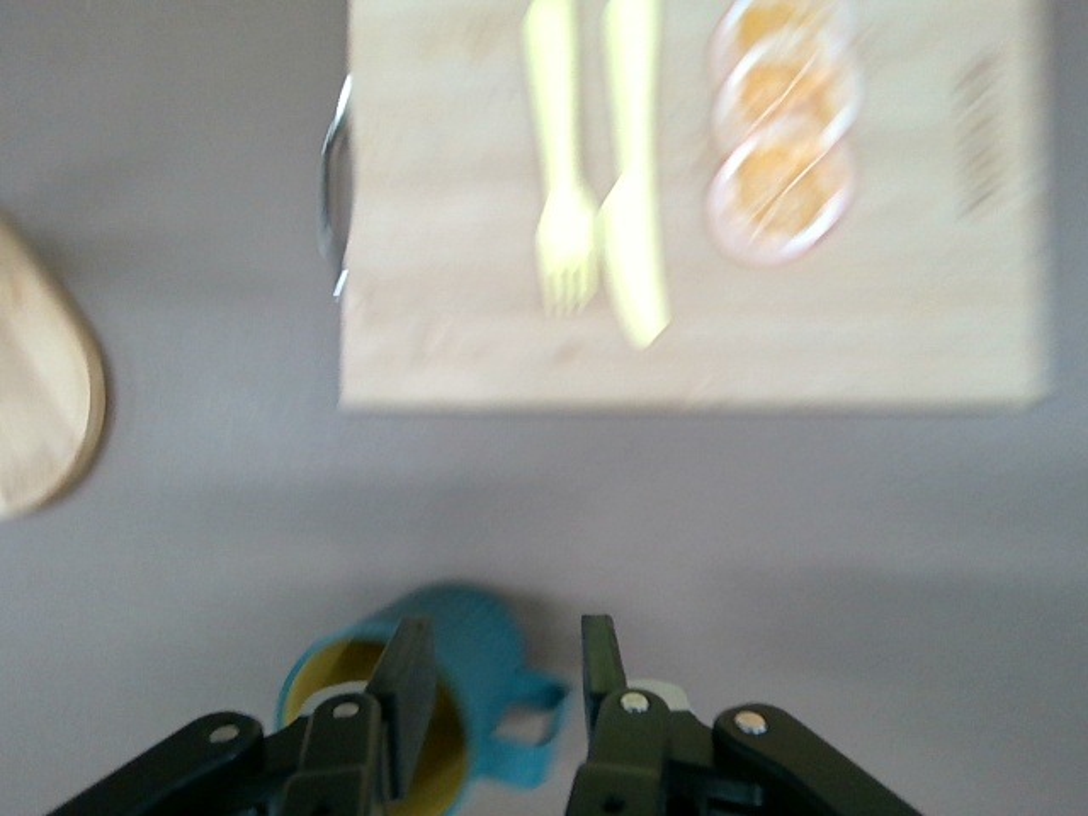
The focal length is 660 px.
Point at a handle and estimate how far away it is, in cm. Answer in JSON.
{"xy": [337, 196], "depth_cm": 35.4}
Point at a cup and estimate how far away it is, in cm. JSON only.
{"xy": [485, 680], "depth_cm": 25.2}
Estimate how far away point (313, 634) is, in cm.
35.6
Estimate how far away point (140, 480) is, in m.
0.378
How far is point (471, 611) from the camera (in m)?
0.307
